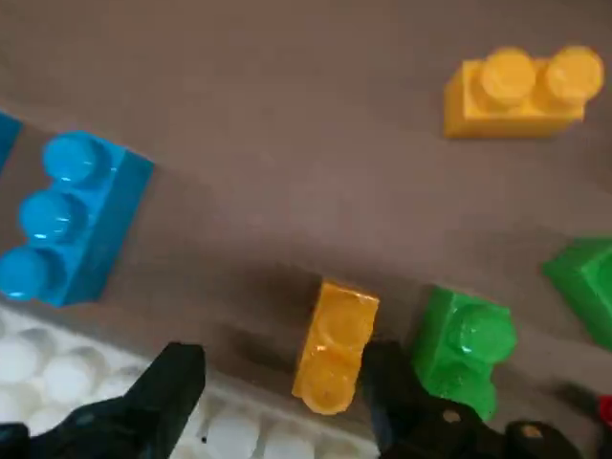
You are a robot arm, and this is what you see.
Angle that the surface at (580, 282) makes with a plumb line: 0°
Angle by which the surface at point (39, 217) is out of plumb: 86°
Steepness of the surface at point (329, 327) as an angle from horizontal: 11°
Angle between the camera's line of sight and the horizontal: 87°
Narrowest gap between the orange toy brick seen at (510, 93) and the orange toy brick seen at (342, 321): 106 mm
